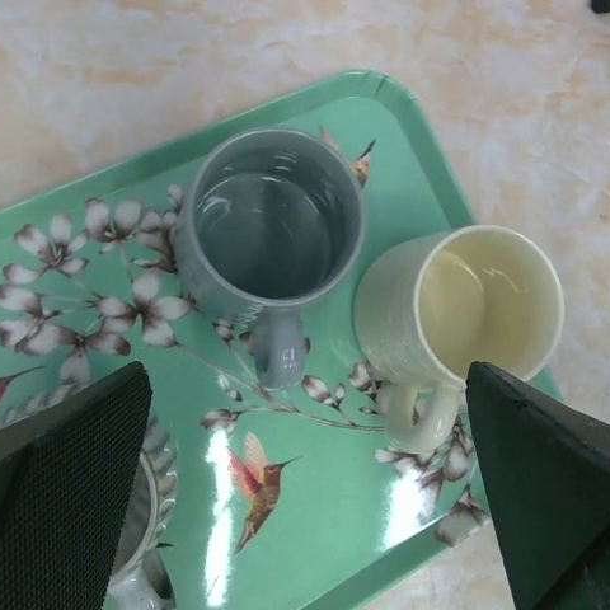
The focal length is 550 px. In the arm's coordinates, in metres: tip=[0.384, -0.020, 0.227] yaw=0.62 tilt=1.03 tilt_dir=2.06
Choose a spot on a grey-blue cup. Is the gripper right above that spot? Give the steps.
Grey-blue cup: pixel (270, 229)
Spot straight below the gripper: (240, 381)
Offset right in the picture ≈ 0.016 m
Offset up in the picture ≈ 0.097 m
Picture right, in the arm's axes = (cos(yaw), sin(yaw)) = (cos(0.62), sin(0.62)) = (0.814, 0.581)
Picture up, in the arm's axes = (-sin(yaw), cos(yaw)) = (-0.581, 0.814)
Move = offset right · picture right + offset up · picture up = 0.016 · (0.814, 0.581) + 0.097 · (-0.581, 0.814) = (-0.043, 0.088) m
Goal = tip + move = (0.384, -0.020) + (-0.043, 0.088) = (0.341, 0.068) m
Length of the move = √((-0.043)² + 0.088²) = 0.098 m
Lined up (within 0.02 m)? 0.098 ≥ 0.02, so no
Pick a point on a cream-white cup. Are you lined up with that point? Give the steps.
Cream-white cup: pixel (458, 298)
Spot straight below the gripper: (240, 381)
Offset right in the picture ≈ 0.146 m
Offset up in the picture ≈ 0.056 m
Picture right, in the arm's axes = (cos(yaw), sin(yaw)) = (cos(0.62), sin(0.62)) = (0.814, 0.581)
Picture up, in the arm's axes = (-sin(yaw), cos(yaw)) = (-0.581, 0.814)
Move = offset right · picture right + offset up · picture up = 0.146 · (0.814, 0.581) + 0.056 · (-0.581, 0.814) = (0.086, 0.130) m
Goal = tip + move = (0.384, -0.020) + (0.086, 0.130) = (0.470, 0.110) m
Length of the move = √(0.086² + 0.130²) = 0.156 m
Lined up (within 0.02 m)? 0.156 ≥ 0.02, so no
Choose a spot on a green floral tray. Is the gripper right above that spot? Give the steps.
Green floral tray: pixel (38, 298)
Spot straight below the gripper: (240, 381)
Offset right in the picture ≈ -0.121 m
Offset up in the picture ≈ 0.048 m
Picture right, in the arm's axes = (cos(yaw), sin(yaw)) = (cos(0.62), sin(0.62)) = (0.814, 0.581)
Picture up, in the arm's axes = (-sin(yaw), cos(yaw)) = (-0.581, 0.814)
Move = offset right · picture right + offset up · picture up = -0.121 · (0.814, 0.581) + 0.048 · (-0.581, 0.814) = (-0.126, -0.031) m
Goal = tip + move = (0.384, -0.020) + (-0.126, -0.031) = (0.258, -0.051) m
Length of the move = √((-0.126)² + (-0.031)²) = 0.130 m
Lined up (within 0.02 m)? 0.130 ≥ 0.02, so no
